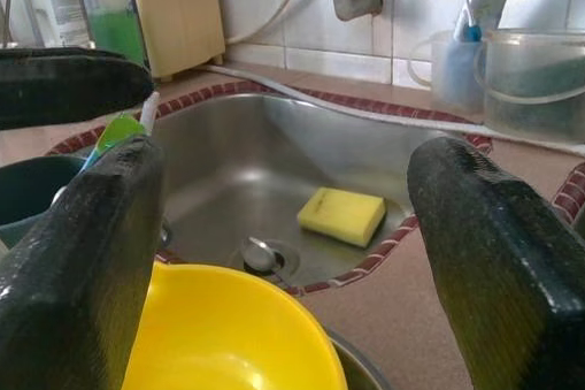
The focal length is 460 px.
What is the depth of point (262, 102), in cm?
68.5
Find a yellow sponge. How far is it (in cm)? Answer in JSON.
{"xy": [343, 215], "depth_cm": 58.0}
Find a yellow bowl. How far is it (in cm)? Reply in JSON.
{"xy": [225, 345], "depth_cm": 19.9}
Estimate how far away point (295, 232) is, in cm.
61.0
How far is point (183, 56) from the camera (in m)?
0.736
